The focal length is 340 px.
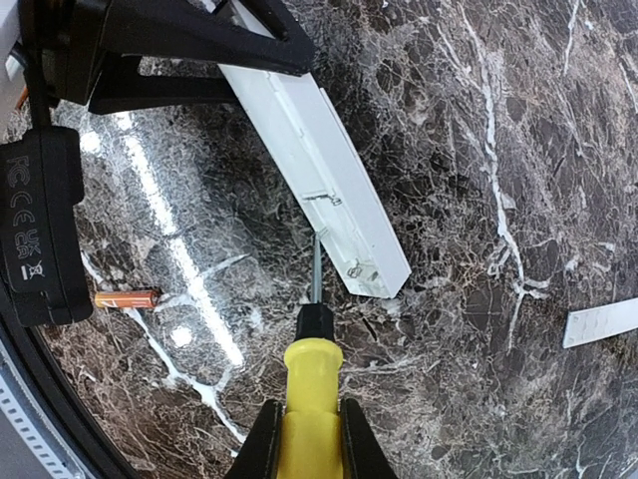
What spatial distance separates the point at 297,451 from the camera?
6.8 cm

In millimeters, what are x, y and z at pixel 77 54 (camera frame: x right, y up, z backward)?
(-69, 55, -75)

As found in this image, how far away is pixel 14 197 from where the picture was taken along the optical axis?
2.42 inches

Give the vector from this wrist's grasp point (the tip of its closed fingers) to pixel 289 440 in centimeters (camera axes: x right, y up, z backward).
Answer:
(-0.5, 0.5, 2.2)

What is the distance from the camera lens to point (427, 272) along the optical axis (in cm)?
19.1

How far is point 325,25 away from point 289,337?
18.3 cm

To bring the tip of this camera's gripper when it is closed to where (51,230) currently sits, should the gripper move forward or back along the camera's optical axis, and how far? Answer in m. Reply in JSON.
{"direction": "back", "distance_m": 0.026}

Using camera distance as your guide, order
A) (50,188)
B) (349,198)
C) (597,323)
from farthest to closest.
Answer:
1. (597,323)
2. (349,198)
3. (50,188)

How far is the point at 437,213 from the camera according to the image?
0.610 feet

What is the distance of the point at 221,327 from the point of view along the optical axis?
0.197 m

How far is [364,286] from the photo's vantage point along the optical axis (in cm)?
16.7

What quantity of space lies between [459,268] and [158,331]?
0.190m

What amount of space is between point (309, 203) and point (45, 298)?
113mm

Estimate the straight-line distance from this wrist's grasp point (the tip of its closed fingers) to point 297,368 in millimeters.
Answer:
15

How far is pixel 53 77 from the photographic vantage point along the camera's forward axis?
87 mm

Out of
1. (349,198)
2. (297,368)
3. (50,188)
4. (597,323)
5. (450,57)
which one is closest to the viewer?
(50,188)

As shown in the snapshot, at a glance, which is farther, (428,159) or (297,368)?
(428,159)

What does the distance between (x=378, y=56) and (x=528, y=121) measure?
10.4 centimetres

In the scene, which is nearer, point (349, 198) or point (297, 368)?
point (297, 368)

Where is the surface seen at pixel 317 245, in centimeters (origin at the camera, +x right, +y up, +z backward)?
(0.4, -0.3, -15.8)

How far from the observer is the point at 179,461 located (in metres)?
0.216

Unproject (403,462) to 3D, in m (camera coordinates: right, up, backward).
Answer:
(0.071, -0.168, -0.216)

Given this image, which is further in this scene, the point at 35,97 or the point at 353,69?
the point at 353,69

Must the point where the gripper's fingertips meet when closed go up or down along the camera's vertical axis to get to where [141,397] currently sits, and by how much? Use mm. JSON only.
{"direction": "down", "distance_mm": 60}

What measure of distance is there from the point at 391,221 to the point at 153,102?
135 mm

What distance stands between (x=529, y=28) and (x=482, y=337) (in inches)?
8.30

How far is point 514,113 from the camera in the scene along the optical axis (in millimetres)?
176
